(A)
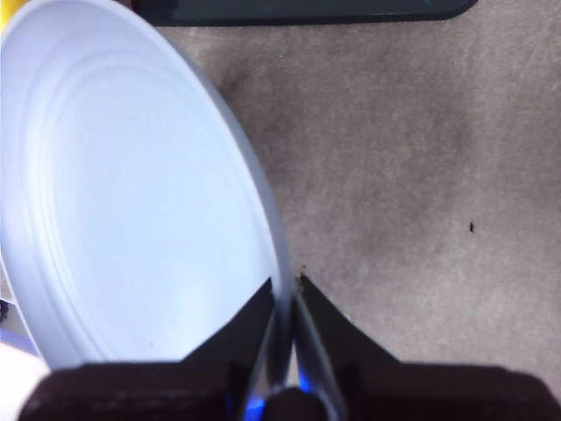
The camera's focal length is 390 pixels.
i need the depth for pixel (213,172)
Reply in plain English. Around 14.7 centimeters.
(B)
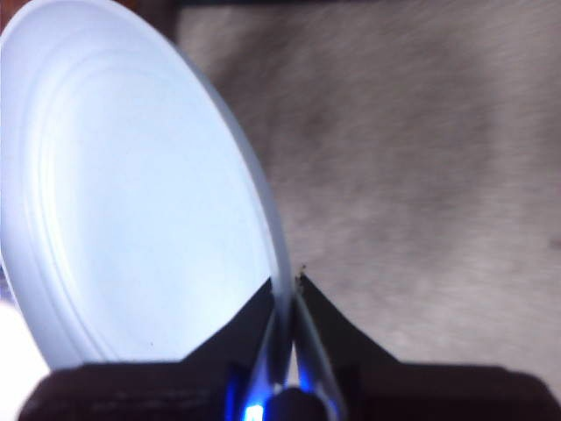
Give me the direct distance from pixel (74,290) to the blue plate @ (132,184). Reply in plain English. About 8.6 centimeters.
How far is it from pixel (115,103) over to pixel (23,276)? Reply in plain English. roughly 12.4 centimeters
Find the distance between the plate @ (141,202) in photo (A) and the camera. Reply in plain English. About 18.4 centimeters from the camera.
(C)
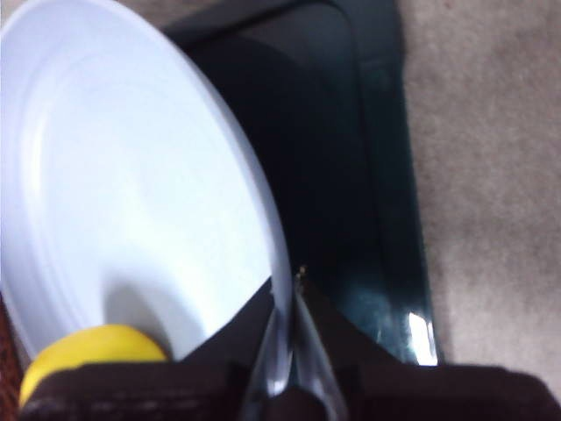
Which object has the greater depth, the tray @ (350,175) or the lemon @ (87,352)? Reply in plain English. It would be the lemon.
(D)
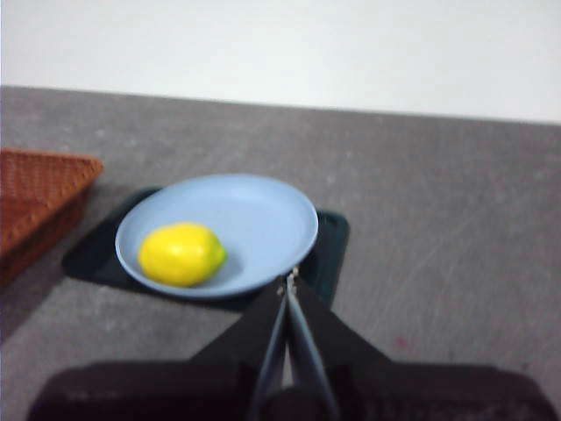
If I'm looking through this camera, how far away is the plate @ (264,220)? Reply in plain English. That's 43.7 centimeters.
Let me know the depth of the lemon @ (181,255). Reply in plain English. Depth: 33.1 centimeters.
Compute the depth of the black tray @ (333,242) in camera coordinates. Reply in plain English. Estimated at 41.4 centimeters.
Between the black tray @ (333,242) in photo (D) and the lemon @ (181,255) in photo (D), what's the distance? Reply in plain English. About 16.0 centimeters, straight-line.
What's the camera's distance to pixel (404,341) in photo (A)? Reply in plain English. Looks like 24.2 centimeters.
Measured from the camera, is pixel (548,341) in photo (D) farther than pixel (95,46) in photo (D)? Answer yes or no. no
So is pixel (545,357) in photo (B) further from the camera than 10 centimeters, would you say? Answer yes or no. yes
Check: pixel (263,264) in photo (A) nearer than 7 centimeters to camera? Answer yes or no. no
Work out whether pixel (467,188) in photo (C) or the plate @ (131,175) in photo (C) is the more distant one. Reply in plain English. The plate @ (131,175) in photo (C), by depth.
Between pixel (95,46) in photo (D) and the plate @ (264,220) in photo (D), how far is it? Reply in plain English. It comes to 63.7 centimeters.
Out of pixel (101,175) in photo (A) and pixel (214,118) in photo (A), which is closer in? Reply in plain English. I'd say pixel (214,118) in photo (A).
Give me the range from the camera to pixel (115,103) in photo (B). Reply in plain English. Approximately 17.1 centimeters.
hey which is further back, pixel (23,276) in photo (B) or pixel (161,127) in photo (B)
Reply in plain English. Farther: pixel (23,276) in photo (B)
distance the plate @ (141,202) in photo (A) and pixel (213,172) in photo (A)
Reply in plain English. About 5.5 centimeters, straight-line.
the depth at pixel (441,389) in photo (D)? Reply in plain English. Estimated at 5.4 centimeters.
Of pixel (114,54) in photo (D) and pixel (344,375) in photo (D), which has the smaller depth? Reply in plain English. Pixel (344,375) in photo (D).
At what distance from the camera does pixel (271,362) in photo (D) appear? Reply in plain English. Somewhere near 9.1 centimeters.
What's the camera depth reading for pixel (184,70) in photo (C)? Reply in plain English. Roughly 11.4 centimeters.
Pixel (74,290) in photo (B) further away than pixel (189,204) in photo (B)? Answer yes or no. yes
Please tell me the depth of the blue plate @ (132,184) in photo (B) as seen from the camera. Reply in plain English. Looks like 18.3 centimeters.
